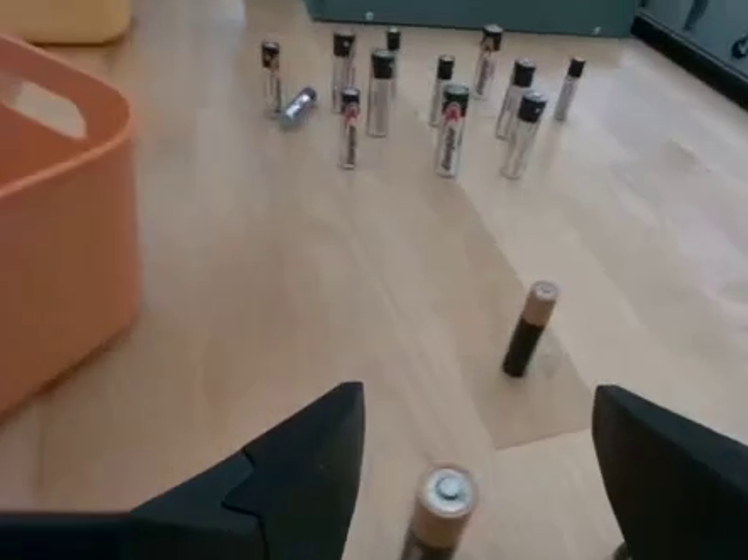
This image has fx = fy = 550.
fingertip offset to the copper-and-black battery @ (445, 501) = 7 mm to the left, 29 mm down, 5 mm forward.
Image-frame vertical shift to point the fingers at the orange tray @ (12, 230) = Up.
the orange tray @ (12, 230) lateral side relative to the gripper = Left.
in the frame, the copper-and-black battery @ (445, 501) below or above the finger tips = Below.
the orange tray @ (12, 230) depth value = 134 mm.
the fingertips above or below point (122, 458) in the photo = Above.
